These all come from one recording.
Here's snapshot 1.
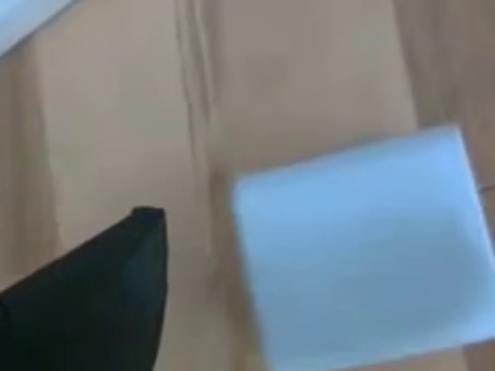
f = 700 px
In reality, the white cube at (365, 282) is 0.045 metres wide.
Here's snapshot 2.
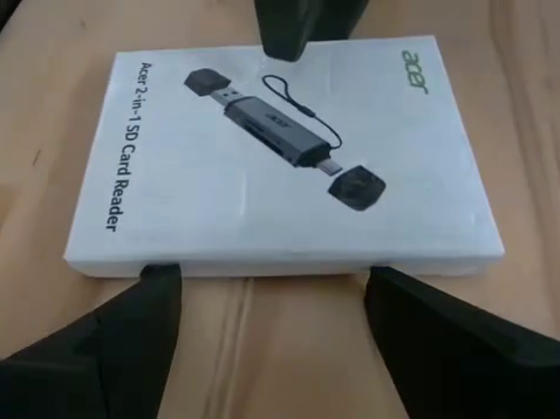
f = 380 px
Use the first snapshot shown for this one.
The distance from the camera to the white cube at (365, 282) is 0.123 metres.
